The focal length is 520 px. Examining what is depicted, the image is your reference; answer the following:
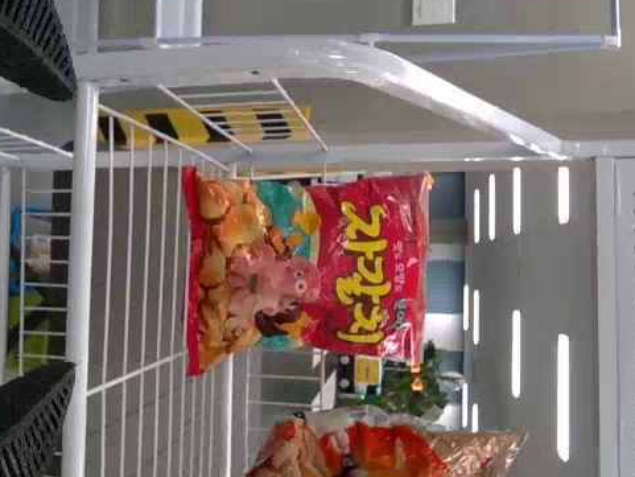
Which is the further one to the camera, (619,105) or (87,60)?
(619,105)

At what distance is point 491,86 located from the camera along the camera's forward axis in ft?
4.86

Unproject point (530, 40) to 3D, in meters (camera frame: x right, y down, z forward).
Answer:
(0.496, -0.464, 1.233)

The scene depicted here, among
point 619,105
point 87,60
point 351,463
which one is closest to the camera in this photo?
point 87,60

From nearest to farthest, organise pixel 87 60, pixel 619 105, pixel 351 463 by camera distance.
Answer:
pixel 87 60
pixel 351 463
pixel 619 105

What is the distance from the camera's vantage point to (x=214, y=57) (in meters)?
0.27

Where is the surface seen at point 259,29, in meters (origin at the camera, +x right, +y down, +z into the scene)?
(-0.184, -0.658, 1.612)

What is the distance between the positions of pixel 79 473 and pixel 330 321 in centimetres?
22.7

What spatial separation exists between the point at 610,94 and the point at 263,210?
1340mm

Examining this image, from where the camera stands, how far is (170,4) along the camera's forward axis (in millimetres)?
1343

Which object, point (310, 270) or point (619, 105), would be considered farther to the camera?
point (619, 105)

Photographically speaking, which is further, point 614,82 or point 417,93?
point 614,82

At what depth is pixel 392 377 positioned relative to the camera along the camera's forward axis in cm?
857.8

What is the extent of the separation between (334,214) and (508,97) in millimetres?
1209

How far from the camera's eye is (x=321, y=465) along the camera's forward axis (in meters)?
0.38

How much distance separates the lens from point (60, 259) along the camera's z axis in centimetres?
56.3

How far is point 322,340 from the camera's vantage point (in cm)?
45.7

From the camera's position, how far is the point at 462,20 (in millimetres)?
1499

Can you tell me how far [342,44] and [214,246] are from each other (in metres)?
0.21

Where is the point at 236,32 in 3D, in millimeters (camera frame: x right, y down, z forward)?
(-257, -657, 1626)

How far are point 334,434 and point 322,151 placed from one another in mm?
258

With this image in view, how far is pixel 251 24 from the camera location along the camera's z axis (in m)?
1.62

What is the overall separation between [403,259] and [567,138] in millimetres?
1358
